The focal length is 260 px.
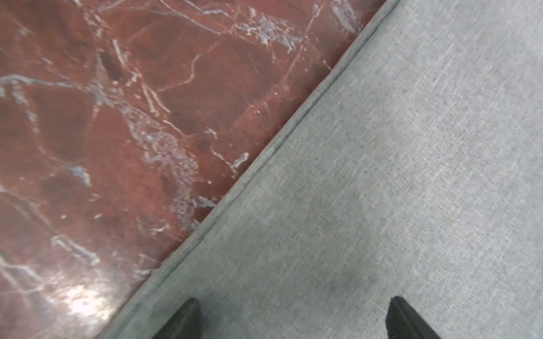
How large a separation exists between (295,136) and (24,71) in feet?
0.370

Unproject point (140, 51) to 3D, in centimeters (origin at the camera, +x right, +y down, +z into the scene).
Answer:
(-5.7, -4.9, 11.9)

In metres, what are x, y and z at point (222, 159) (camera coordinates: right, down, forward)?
(-0.023, -0.005, 0.127)

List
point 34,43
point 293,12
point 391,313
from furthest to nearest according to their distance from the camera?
point 293,12, point 34,43, point 391,313

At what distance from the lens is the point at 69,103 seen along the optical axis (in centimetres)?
11.4

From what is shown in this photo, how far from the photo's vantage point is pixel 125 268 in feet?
0.388

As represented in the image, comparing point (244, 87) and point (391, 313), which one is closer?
point (391, 313)

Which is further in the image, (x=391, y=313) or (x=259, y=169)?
(x=259, y=169)

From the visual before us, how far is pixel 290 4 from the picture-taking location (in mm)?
134

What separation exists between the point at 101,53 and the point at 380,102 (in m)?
0.131

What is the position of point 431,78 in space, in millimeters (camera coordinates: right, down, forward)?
(85, -45, 129)

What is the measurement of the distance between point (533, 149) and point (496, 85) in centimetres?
3.7

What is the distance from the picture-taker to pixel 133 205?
0.391ft

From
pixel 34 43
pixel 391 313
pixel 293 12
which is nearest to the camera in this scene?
pixel 391 313

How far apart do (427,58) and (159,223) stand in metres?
0.155

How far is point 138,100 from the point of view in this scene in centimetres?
11.9

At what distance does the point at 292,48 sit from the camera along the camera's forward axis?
0.134 meters

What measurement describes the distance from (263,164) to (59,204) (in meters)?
0.085

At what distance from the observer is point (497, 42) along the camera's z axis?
0.127 metres

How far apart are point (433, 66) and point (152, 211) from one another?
155 millimetres

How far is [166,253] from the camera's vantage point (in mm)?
122

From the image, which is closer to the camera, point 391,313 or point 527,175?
point 391,313

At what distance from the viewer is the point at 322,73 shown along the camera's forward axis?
13.7 cm
